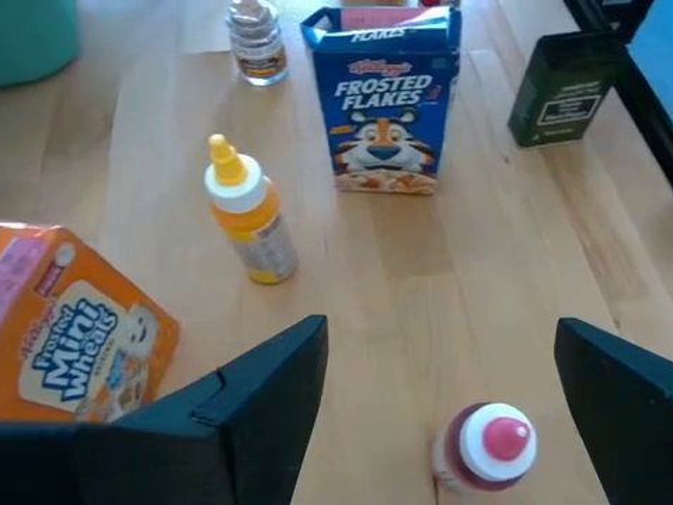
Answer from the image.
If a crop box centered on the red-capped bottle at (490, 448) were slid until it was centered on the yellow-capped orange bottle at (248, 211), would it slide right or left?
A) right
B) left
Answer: B
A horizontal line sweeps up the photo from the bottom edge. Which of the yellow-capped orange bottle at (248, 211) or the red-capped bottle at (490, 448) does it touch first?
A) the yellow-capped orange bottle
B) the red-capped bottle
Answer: B
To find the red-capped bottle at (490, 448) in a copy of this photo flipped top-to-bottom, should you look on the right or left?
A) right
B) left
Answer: A
